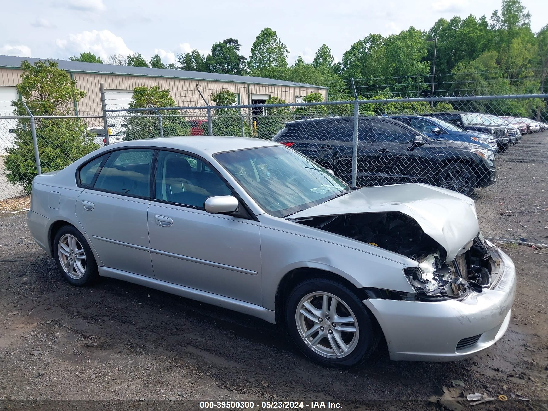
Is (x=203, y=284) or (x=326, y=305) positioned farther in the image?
(x=203, y=284)

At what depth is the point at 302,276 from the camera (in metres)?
3.16

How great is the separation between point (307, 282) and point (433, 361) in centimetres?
104

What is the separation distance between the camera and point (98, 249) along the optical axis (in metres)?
4.32

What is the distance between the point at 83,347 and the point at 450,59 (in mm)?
76582

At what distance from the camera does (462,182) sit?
8703mm

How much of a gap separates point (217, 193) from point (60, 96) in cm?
944

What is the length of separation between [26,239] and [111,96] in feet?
68.2

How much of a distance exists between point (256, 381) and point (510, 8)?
246 ft

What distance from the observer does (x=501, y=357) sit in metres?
3.22

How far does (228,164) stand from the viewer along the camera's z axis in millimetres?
3729

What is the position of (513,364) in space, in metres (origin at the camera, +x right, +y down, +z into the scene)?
(1.79, 1.19, 3.13)

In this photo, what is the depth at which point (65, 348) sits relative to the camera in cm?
344

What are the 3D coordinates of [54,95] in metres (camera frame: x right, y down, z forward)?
(-5.75, -2.88, 10.95)

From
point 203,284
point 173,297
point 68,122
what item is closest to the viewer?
point 203,284

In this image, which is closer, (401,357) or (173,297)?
(401,357)

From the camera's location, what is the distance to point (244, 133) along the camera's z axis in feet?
40.5

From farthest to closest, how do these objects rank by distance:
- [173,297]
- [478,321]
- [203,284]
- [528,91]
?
[528,91], [173,297], [203,284], [478,321]

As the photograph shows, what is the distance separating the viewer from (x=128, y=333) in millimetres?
3668

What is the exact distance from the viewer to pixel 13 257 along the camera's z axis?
575cm

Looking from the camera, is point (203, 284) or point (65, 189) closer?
point (203, 284)

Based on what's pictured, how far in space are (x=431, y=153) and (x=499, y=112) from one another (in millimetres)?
4302

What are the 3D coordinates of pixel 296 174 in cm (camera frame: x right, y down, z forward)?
(22, -30, 409)
